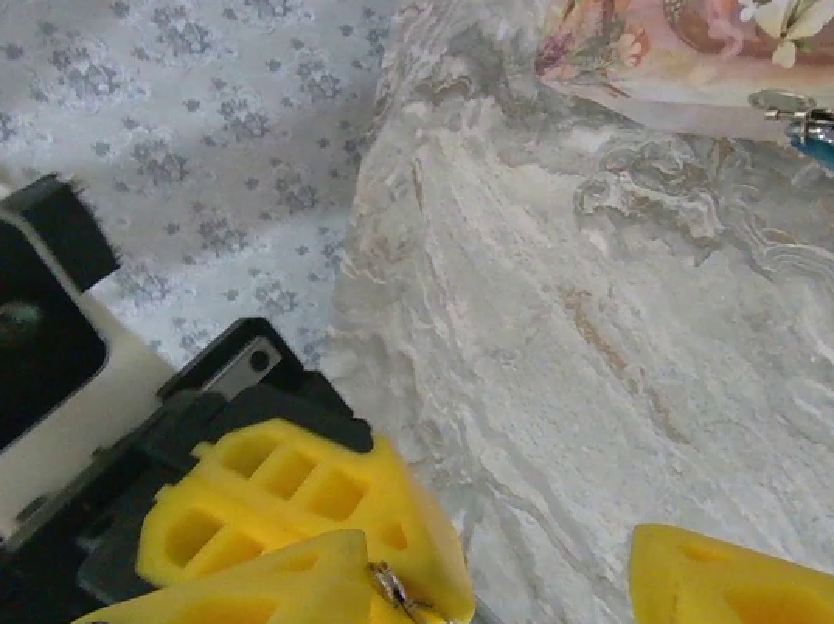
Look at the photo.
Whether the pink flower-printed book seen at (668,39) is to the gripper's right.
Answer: Yes
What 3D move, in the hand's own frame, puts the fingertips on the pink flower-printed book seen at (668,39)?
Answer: Right: 6.4 cm, up: 7.4 cm and forward: 18.1 cm
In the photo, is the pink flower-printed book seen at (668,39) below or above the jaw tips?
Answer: Above
